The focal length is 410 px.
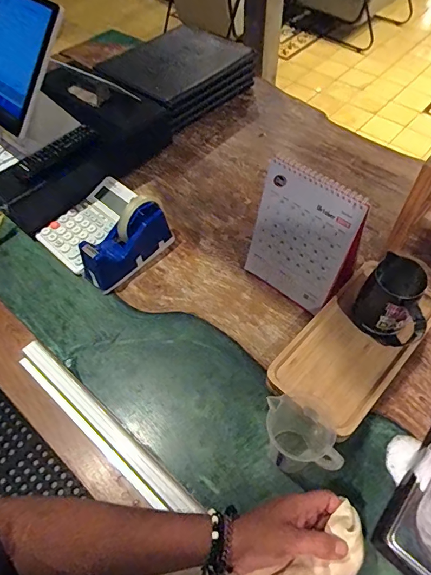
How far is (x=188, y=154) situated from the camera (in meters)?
0.926

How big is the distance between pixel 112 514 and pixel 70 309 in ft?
1.243

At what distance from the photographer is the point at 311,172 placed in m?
0.553

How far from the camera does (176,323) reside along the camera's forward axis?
0.669 metres

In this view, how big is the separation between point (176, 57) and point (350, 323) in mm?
820

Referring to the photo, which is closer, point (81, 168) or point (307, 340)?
point (307, 340)

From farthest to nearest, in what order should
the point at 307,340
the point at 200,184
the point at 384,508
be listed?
the point at 200,184 > the point at 307,340 > the point at 384,508

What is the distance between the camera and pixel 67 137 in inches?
31.12

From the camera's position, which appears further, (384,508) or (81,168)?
(81,168)

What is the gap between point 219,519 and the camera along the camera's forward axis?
0.435 meters

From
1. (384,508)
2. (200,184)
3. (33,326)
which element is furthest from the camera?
(200,184)

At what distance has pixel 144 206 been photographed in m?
0.691

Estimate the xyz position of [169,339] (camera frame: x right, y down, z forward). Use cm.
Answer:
(-7.3, 8.2, 65.3)

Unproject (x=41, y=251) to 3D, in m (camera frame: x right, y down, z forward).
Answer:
(-0.320, -0.067, 0.762)

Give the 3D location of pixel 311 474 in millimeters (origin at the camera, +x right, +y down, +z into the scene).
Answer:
(124, 243, 533)

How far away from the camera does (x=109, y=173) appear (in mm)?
845

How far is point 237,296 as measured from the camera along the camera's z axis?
0.695 m

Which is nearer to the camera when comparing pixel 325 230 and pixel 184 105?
pixel 325 230

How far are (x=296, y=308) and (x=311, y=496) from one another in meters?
0.297

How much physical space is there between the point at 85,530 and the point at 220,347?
0.310 metres

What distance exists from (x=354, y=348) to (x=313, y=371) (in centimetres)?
7.1

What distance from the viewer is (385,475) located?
0.526 meters

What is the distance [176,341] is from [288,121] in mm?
644
